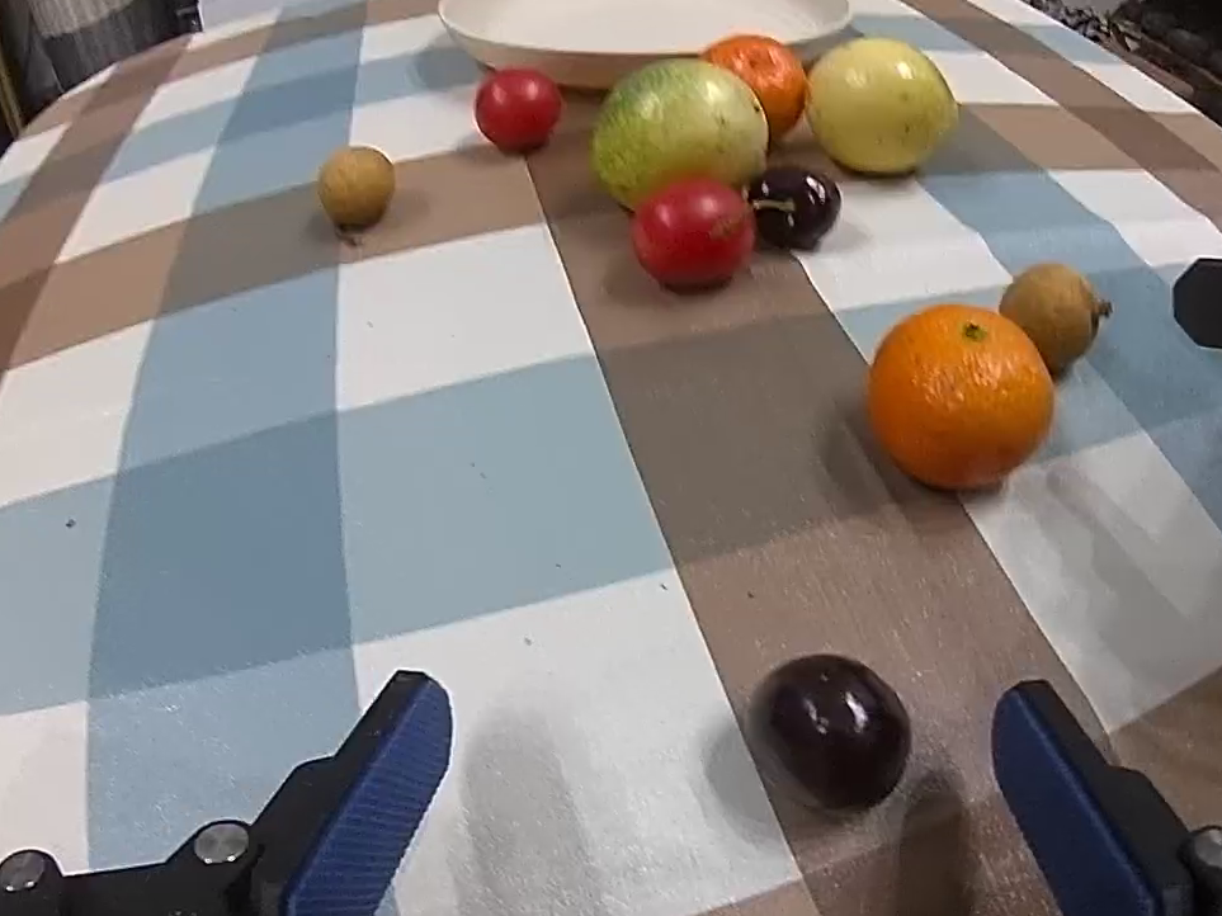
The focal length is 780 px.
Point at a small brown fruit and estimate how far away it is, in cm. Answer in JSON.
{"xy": [1052, 302], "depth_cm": 18.1}
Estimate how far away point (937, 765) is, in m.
0.128
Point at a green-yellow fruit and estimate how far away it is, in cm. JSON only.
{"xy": [882, 107], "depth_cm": 22.6}
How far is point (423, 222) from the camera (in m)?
0.226
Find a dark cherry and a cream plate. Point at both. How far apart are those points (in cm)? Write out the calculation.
Dark cherry: at (826, 714), depth: about 11.0 cm
Cream plate: at (572, 15), depth: about 35.2 cm
Difference across the image: about 28.6 cm
Depth difference = 35.2 - 11.0 = 24.2 cm
Total distance = sqrt(difference across the image^2 + depth difference^2) = sqrt(28.6^2 + 24.2^2) = 37.5 cm
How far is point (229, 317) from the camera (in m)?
0.194
